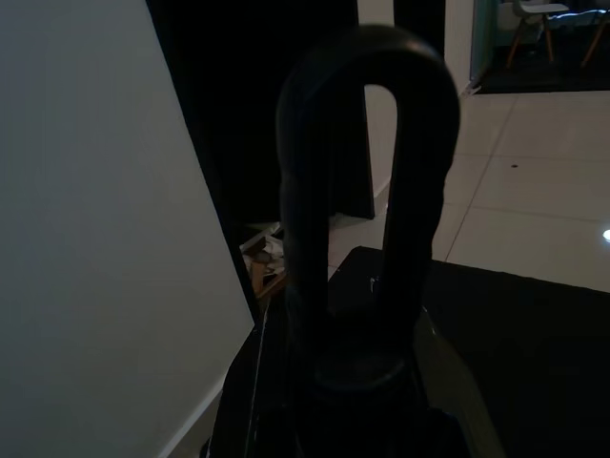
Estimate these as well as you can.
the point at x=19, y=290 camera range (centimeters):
54.8
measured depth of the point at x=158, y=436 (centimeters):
80.5
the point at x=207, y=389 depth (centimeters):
90.8
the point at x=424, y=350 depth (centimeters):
7.3
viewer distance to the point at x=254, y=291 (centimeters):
109.3
